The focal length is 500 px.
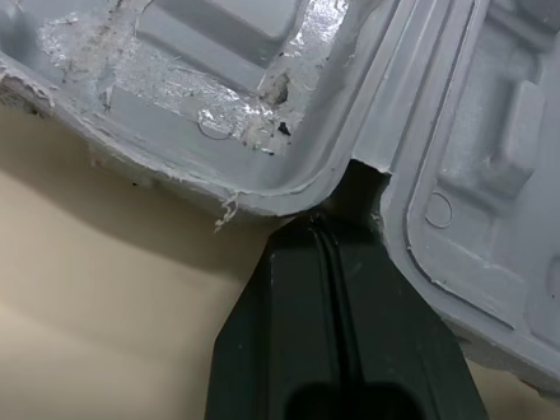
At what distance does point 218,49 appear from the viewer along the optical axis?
0.321ft

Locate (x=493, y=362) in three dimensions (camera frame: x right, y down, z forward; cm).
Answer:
(4.0, 2.9, 9.5)

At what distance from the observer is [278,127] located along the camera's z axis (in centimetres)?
9.7

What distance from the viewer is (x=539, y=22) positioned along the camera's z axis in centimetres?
12.4

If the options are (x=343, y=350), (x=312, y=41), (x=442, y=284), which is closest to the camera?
(x=343, y=350)

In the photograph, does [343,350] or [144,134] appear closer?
[343,350]

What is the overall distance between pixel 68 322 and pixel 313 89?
6.5 centimetres

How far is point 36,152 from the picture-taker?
0.096 metres

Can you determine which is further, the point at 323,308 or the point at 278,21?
the point at 278,21

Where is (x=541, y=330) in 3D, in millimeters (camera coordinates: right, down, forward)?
(52, 24, 100)

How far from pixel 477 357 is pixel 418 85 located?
0.053 m

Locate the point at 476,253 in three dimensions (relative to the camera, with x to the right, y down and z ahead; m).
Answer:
(0.038, 0.009, 0.098)

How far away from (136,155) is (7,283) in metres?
0.037

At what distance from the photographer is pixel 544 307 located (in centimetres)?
10.3

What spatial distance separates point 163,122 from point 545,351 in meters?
0.079

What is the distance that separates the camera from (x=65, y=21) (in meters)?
0.089

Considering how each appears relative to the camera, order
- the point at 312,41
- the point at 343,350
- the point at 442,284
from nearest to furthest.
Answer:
1. the point at 343,350
2. the point at 442,284
3. the point at 312,41

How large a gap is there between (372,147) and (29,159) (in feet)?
0.214

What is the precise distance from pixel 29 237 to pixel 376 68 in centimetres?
7.1

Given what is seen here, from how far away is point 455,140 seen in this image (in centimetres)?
10.2

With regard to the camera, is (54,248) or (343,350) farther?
(54,248)

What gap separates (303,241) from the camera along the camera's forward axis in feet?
0.270

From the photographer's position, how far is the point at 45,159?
9.6cm
